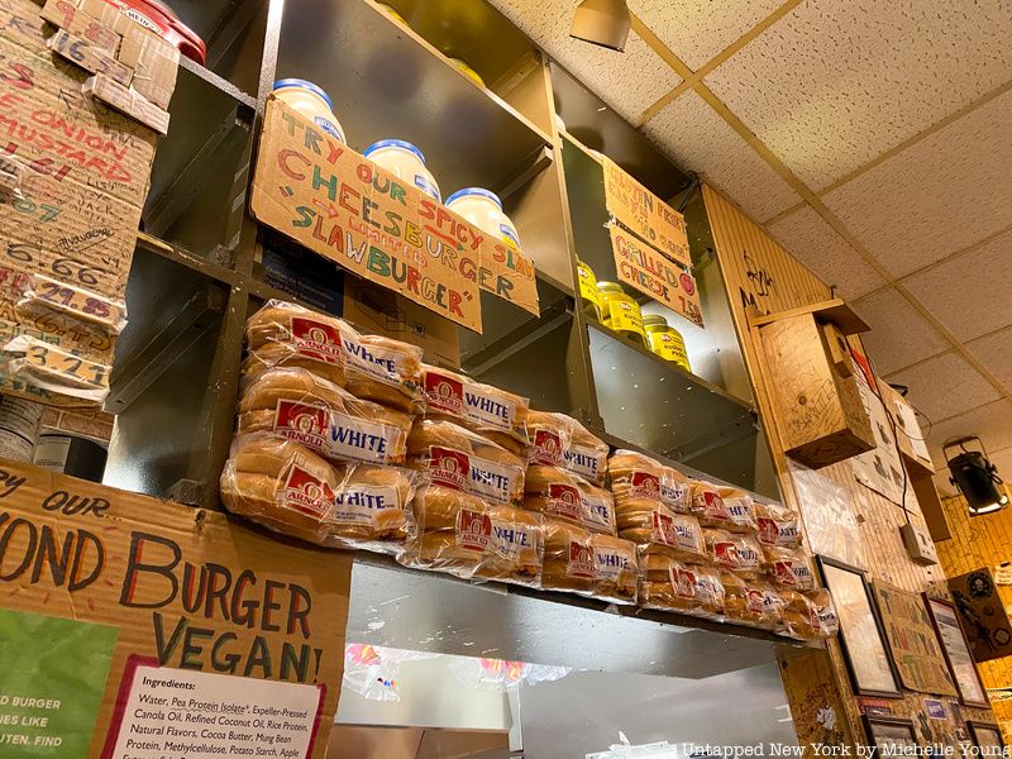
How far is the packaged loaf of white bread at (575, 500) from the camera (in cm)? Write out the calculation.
Edges: (525, 483), (615, 511)
Actual size ~ 16.1 cm
Apparent size = sqrt((615 - 525)**2 + (511 - 483)**2) = 94 px
Focal length ~ 730 px
Depth = focal length * actual size / apparent size = 730 * 16.1 / 94 = 125.0 cm
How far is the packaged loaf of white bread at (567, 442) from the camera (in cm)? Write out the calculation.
Edges: (527, 430), (607, 458)
Actual size ~ 15.5 cm
Apparent size = sqrt((607 - 527)**2 + (458 - 430)**2) = 85 px
Depth = focal length * actual size / apparent size = 730 * 15.5 / 85 = 133.1 cm
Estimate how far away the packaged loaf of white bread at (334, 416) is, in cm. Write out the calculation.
Edges: (243, 393), (408, 436)
Actual size ~ 21.6 cm
Apparent size = sqrt((408 - 243)**2 + (436 - 393)**2) = 171 px
Depth = focal length * actual size / apparent size = 730 * 21.6 / 171 = 92.2 cm
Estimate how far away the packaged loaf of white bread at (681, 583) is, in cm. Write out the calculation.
Edges: (641, 579), (723, 593)
Actual size ~ 15.5 cm
Apparent size = sqrt((723 - 641)**2 + (593 - 579)**2) = 83 px
Depth = focal length * actual size / apparent size = 730 * 15.5 / 83 = 136.3 cm
